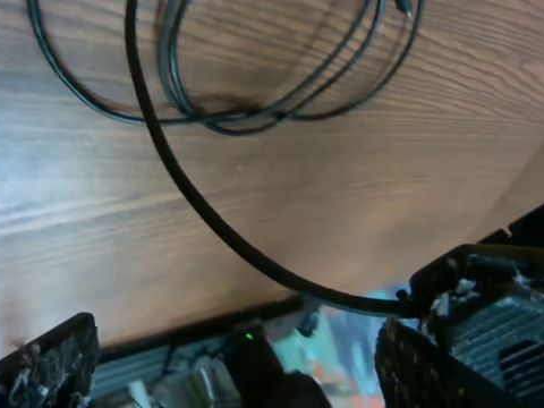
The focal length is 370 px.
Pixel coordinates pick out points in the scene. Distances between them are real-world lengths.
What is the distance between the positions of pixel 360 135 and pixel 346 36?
0.375 feet

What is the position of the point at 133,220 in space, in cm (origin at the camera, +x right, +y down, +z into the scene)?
(-11.4, 1.3, 29.3)

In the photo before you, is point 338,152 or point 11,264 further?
point 338,152

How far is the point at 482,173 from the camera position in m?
0.62

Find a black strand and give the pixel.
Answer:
(217,227)

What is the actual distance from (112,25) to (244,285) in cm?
32.2

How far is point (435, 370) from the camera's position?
0.231 ft

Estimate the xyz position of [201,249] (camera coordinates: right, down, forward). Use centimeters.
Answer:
(-7.1, 4.6, 36.4)

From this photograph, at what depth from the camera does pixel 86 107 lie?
0.22 m

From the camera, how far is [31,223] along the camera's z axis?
0.806ft

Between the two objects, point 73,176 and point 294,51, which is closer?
point 73,176

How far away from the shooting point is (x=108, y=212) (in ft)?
0.90

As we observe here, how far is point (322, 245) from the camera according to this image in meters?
0.49

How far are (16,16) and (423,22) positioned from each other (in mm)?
311

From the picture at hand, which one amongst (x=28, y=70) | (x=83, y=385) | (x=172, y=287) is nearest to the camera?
(x=83, y=385)

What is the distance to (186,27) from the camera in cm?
22.3

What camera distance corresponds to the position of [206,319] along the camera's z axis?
1.473 feet

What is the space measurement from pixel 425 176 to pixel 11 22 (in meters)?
0.49
